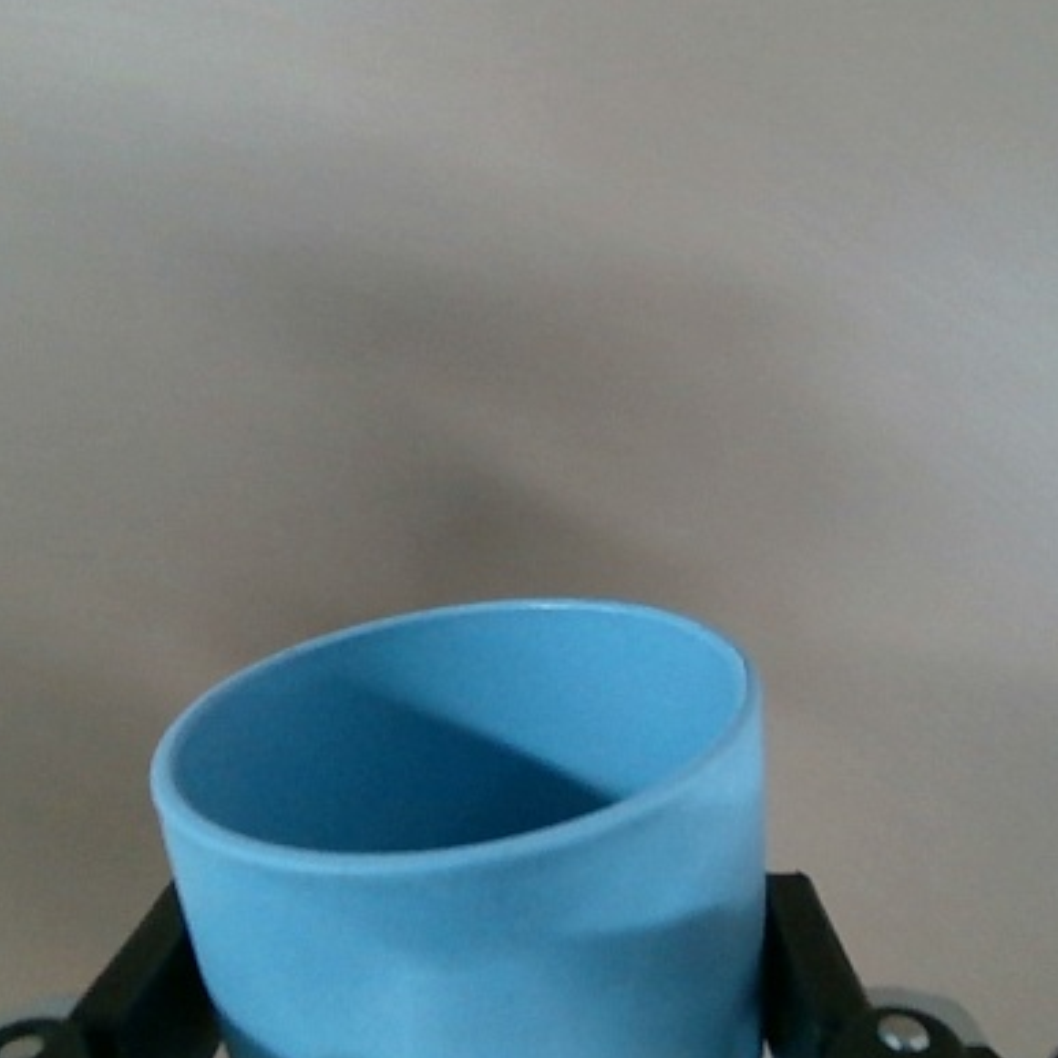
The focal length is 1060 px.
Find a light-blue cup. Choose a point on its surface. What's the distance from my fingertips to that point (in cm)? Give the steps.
Where the fingertips would meet: at (494, 906), depth ~ 16.4 cm
Light-blue cup: at (414, 974), depth ~ 10.4 cm
Ahead = object depth - fingertip depth = 10.4 - 16.4 = -6.0 cm
Right of the fingertips ~ -0.4 cm
Down from the fingertips ~ -1.5 cm
Straight-line distance = sqrt(ahead**2 + right**2 + down**2) = sqrt((-6.0)**2 + (-0.4)**2 + (-1.5)**2) = 6.2 cm
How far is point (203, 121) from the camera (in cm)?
28.7
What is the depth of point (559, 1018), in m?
0.11
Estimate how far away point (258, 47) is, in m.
0.28
